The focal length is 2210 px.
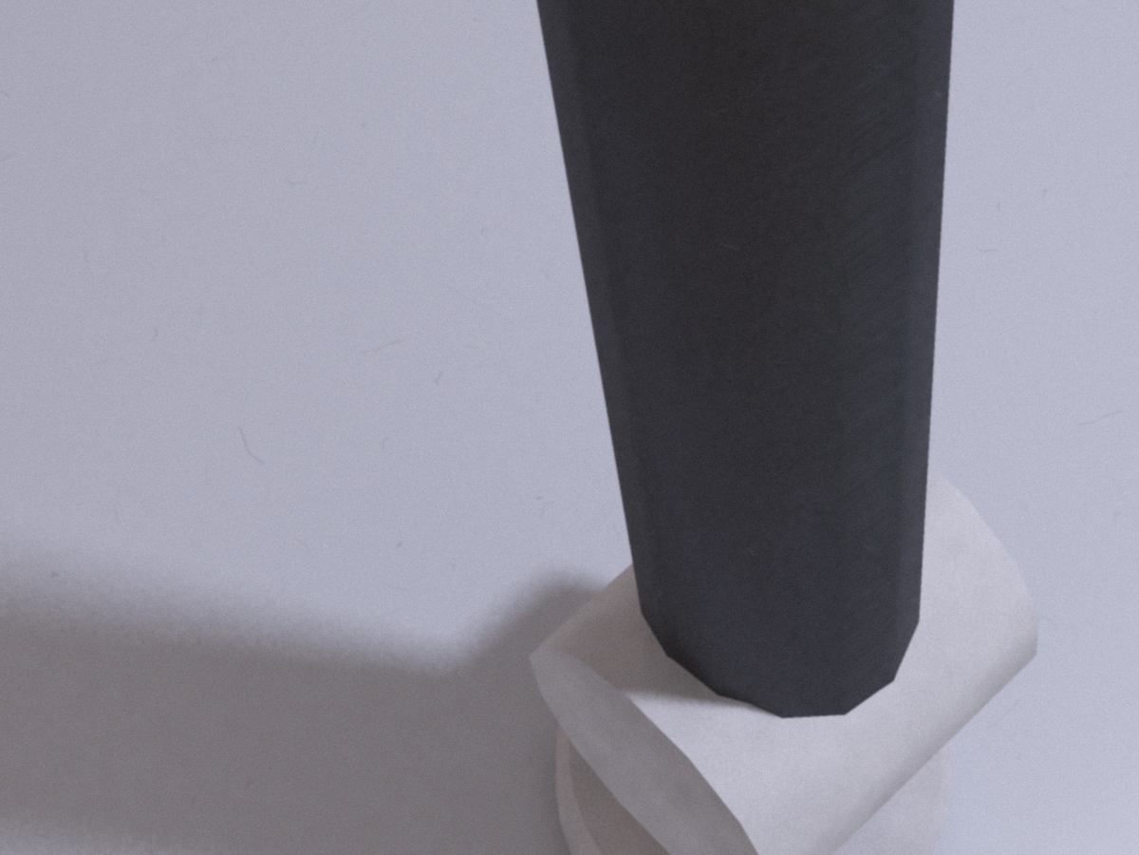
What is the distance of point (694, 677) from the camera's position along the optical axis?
553 millimetres

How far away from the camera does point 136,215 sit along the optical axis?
2.639ft

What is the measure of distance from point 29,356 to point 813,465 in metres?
0.406

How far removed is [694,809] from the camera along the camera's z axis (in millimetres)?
573

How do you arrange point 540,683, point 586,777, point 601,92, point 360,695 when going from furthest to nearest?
point 360,695 > point 586,777 > point 540,683 > point 601,92

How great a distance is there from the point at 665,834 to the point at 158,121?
1.167ft

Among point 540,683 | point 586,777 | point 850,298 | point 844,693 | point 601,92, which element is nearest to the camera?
point 601,92

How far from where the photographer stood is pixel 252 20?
0.842m

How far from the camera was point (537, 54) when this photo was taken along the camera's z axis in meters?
0.836

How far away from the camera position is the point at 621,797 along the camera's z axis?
0.628 metres

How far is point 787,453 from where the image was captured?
448mm

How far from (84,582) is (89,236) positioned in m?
0.135

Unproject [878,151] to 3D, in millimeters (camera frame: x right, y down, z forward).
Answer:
(53, -47, 379)

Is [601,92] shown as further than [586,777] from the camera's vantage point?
No

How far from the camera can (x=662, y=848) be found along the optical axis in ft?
2.199

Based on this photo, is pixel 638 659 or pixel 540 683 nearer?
pixel 638 659

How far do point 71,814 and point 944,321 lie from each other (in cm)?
34.5

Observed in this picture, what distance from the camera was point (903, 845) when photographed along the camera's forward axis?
2.203 ft

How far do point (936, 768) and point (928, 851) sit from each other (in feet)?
0.085

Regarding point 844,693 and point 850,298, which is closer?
point 850,298

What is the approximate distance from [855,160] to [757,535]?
122 mm

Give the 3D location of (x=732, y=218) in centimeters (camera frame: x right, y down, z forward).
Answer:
(2.8, -3.6, 38.3)

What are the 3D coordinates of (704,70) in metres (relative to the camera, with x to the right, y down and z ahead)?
(0.022, -0.057, 0.352)
